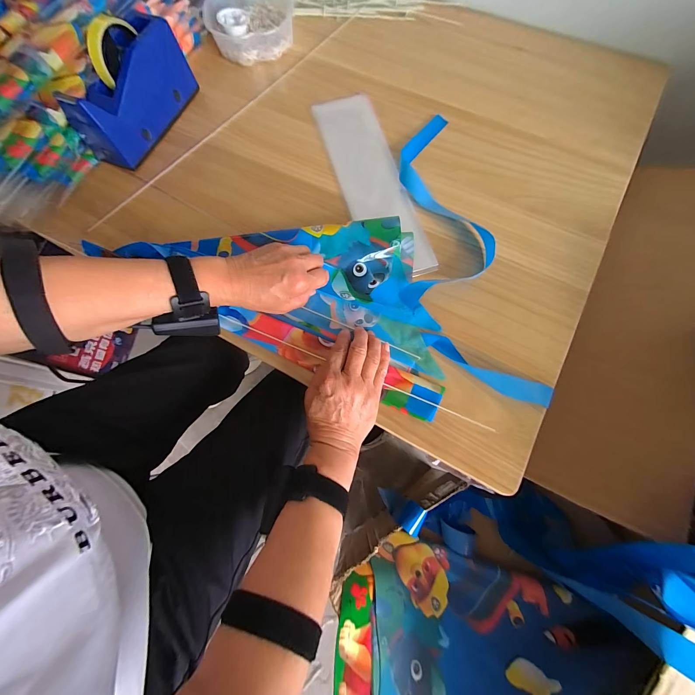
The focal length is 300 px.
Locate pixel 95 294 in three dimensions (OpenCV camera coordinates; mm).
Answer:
(-218, -46, 260)

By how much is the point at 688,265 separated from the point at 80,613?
773mm

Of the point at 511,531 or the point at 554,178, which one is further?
the point at 511,531

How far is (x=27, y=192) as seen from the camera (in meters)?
0.443

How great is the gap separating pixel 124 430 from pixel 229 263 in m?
0.249

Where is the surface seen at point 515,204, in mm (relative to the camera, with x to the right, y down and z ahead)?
(249, -212, 446)

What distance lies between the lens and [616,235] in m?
0.473

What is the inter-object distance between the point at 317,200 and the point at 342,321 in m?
0.206

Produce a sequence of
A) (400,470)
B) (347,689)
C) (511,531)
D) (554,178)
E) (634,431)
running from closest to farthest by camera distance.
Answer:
(347,689) → (634,431) → (554,178) → (511,531) → (400,470)

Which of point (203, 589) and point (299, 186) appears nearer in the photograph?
point (203, 589)

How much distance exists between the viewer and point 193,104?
1.745 ft

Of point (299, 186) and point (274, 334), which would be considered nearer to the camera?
point (274, 334)

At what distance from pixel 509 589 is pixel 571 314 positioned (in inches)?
17.68

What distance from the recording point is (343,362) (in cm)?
33.8

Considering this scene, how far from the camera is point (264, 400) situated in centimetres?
42.4

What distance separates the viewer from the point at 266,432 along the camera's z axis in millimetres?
405

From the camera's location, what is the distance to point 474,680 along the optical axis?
414mm

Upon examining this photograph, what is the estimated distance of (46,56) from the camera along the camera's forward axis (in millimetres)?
424

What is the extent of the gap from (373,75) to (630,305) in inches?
22.49

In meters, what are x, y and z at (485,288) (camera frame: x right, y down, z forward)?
(0.185, -0.079, 0.402)

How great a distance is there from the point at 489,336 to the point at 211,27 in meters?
0.702

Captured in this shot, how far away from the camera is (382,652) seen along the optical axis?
0.381 m

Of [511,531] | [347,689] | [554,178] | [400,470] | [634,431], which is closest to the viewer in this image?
[347,689]
